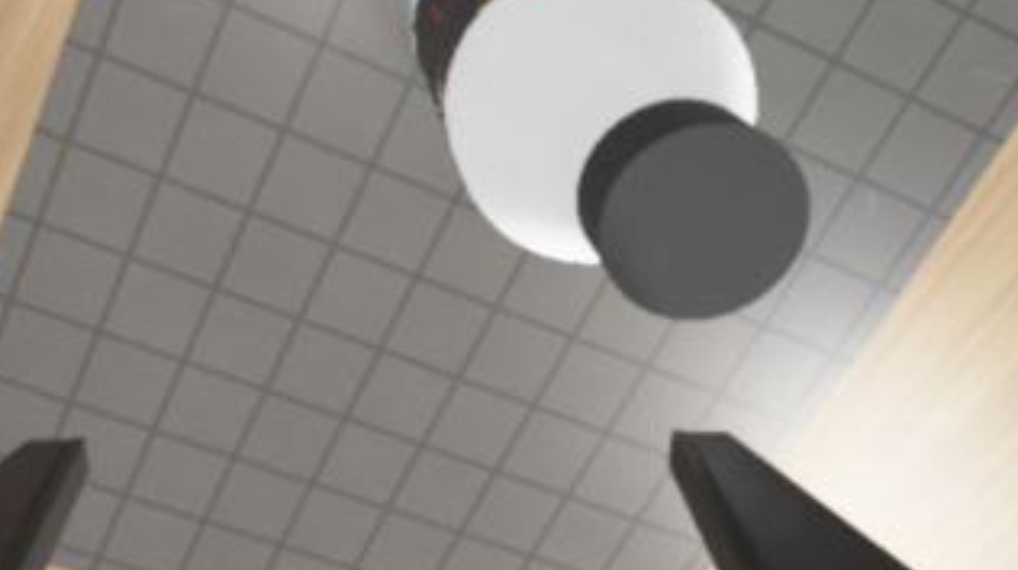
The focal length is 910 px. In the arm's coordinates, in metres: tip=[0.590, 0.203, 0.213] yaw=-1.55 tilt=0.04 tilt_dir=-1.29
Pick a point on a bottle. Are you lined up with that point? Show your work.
Bottle: pixel (571, 82)
Where the gripper would land: (356, 130)
Error right in the image ≈ 0.033 m
Error up in the image ≈ 0.049 m
Image right, in the arm's axes = (cos(yaw), sin(yaw)) = (cos(-1.55), sin(-1.55)) = (0.021, -1.000)
Image up, in the arm's axes = (-sin(yaw), cos(yaw)) = (1.000, 0.021)
Move = error right × image right + error up × image up = 0.033 × (0.021, -1.000) + 0.049 × (1.000, 0.021) = (0.050, -0.032) m
New position = tip + move = (0.590, 0.203) + (0.050, -0.032) = (0.640, 0.171) m
Distance to move = √(0.050² + (-0.032)²) = 0.059 m
Lined up (within 0.02 m)? 0.059 ≥ 0.02, so no
